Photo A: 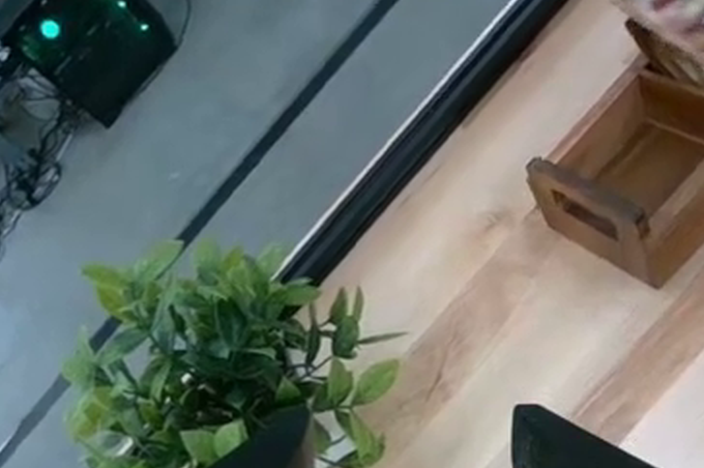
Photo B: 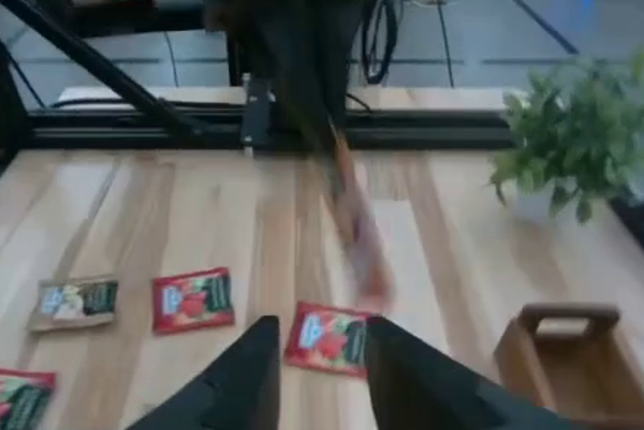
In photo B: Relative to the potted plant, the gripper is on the left.
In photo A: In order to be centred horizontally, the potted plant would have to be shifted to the right.
